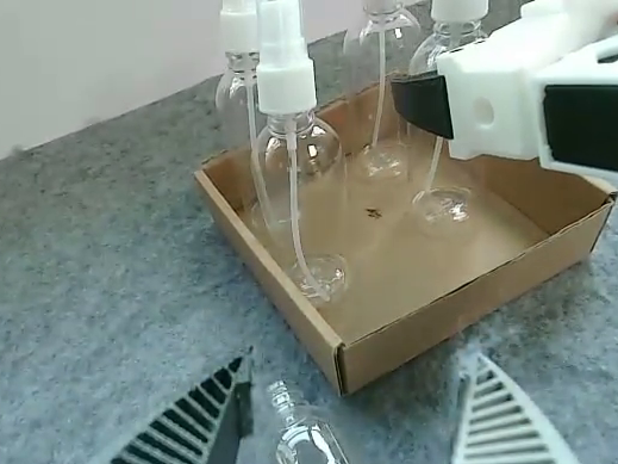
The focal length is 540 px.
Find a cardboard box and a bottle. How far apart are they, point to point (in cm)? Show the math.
Cardboard box: at (419, 286), depth ≈ 27.8 cm
Bottle: at (298, 160), depth ≈ 22.6 cm
Offset in the image plane ≈ 8.5 cm
Depth offset = 27.8 - 22.6 = 5.2 cm
Straight-line distance = √(offset in the image plane² + depth offset²) = √(8.5² + 5.2²) = 10.0 cm
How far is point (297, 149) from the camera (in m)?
0.22
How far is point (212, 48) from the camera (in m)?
0.44
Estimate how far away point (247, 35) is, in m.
0.24
